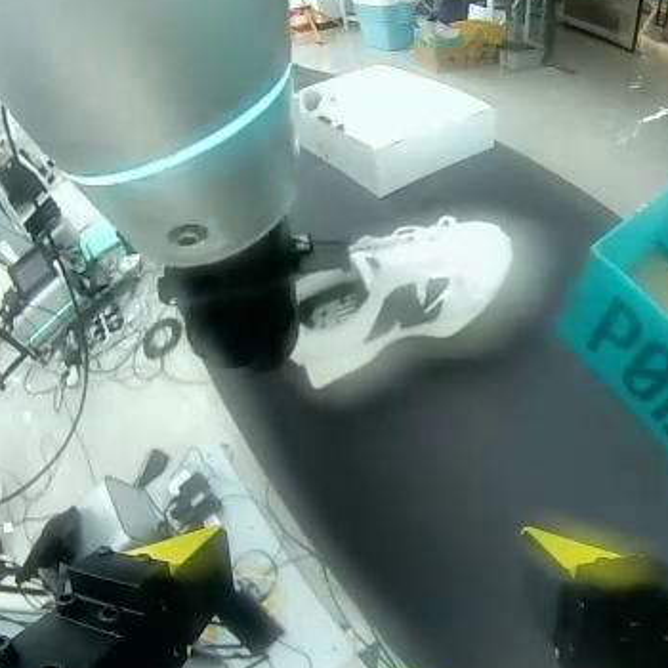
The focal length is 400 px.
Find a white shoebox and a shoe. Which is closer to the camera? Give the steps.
White shoebox: at (384, 125), depth: about 59.6 cm
Shoe: at (418, 279), depth: about 37.9 cm
Compare the depths: 37.9 < 59.6
Answer: shoe
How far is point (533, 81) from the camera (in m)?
2.31
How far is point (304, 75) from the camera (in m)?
0.99
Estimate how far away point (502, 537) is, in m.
0.40
